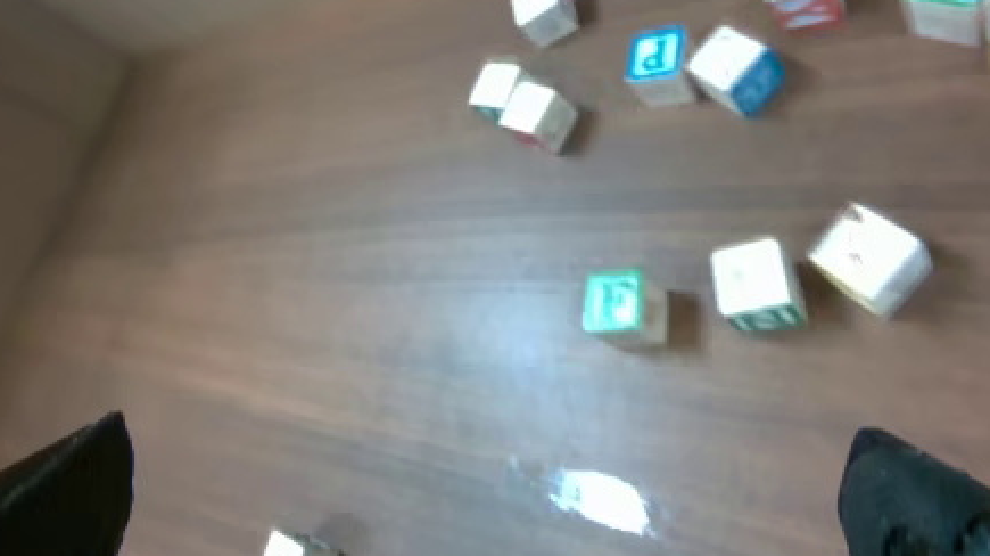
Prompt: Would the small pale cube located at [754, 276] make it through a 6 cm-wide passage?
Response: Yes.

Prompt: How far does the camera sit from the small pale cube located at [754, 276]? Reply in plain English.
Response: The small pale cube located at [754, 276] lies at roughly 31.2 cm from the camera.

